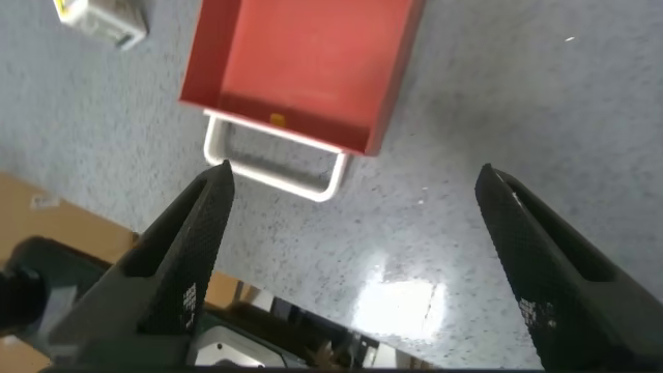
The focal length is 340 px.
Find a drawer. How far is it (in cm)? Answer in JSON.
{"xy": [306, 62], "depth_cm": 35.2}
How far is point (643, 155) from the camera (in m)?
0.271
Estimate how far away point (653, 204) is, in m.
0.269
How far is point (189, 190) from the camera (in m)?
0.104
